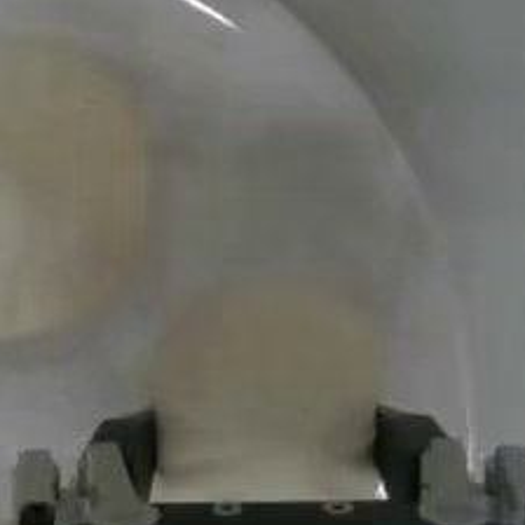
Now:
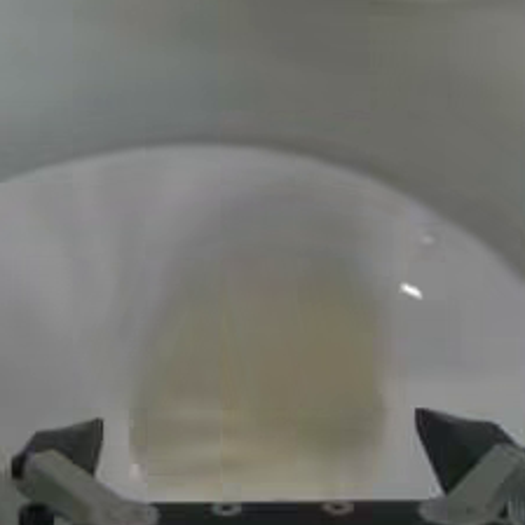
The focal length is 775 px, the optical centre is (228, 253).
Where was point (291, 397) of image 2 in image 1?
[48, 176]
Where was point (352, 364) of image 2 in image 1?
[123, 141]
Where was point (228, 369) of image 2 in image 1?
out of view
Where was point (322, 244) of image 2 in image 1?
out of view
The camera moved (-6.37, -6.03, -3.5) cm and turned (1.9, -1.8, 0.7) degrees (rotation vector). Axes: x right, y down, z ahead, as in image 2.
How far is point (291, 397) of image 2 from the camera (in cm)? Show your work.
Same point in image 1: (48, 176)
Lens distortion: small
With the camera's turn undone = (48, 176) rotated by (-1.9, 1.8, -0.7) degrees = (73, 204)
Parallax in x = 73 - 291 = -218 px
Pixels from centre = 73 - 228 = -155 px
Depth = (focal length * move right - pixels from centre * move ahead) / parallax = (775 * (-6.37) - (-155) * (-3.5)) / (-218) = (-4936.75 - 542.5) / (-218) = -5479.25 / (-218) = 25.1 cm
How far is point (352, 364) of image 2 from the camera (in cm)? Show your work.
Same point in image 1: (123, 141)
Lens distortion: small
With the camera's turn undone = (123, 141) rotated by (-1.9, 1.8, -0.7) degrees = (147, 169)
Parallax in x = 147 - 352 = -205 px
Pixels from centre = 147 - 228 = -81 px
Depth = (focal length * move right - pixels from centre * move ahead) / parallax = (775 * (-6.37) - (-81) * (-3.5)) / (-205) = (-4936.75 - 283.5) / (-205) = -5220.25 / (-205) = 25.5 cm
